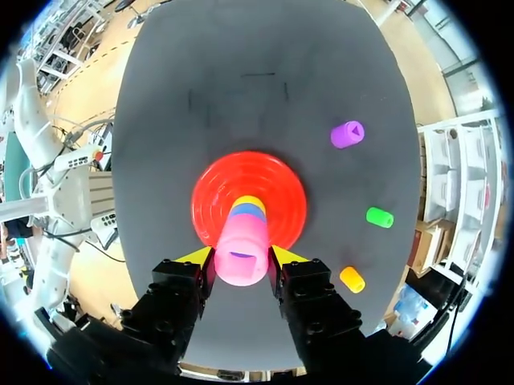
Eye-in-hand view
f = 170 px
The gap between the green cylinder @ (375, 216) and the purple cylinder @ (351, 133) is 11.7 cm.
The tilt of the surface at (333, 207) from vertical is 90°.
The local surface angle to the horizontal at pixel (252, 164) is 1°.
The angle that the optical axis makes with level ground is 83°.
